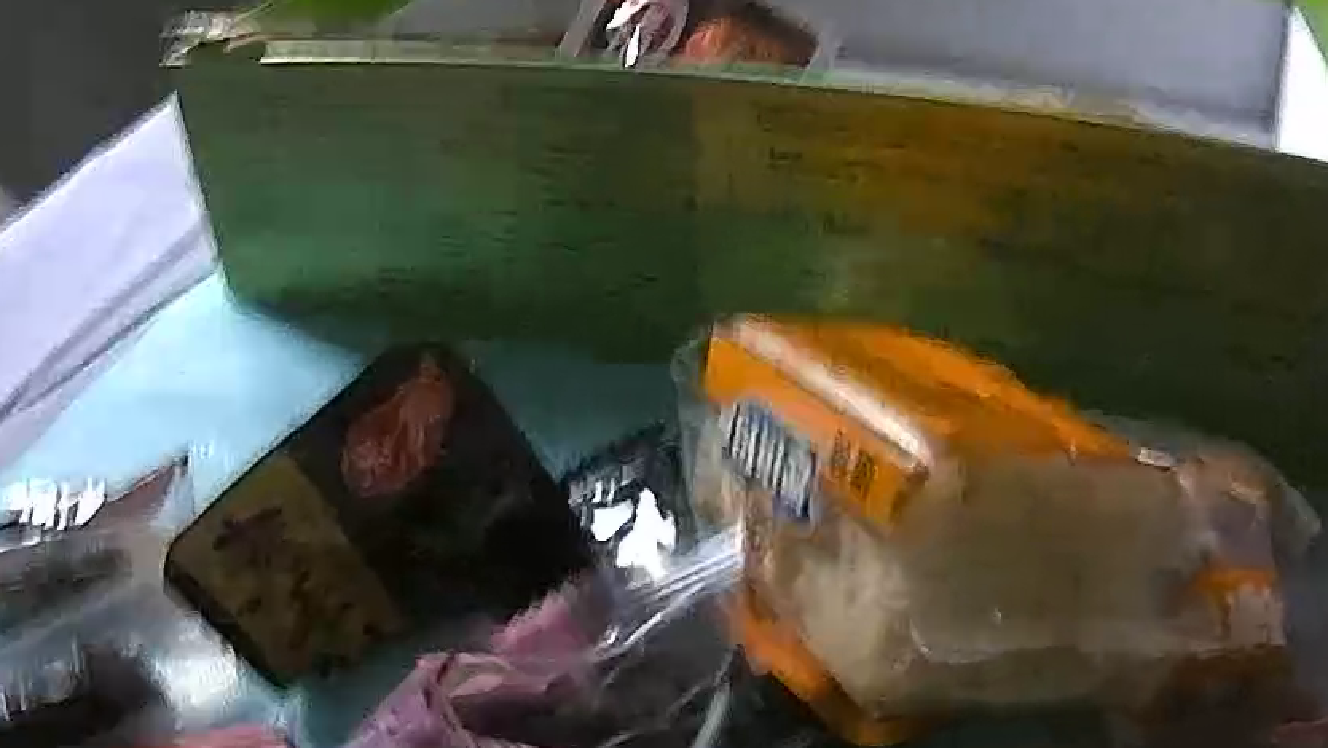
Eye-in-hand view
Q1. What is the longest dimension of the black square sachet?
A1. 57 millimetres

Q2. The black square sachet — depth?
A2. 182 millimetres

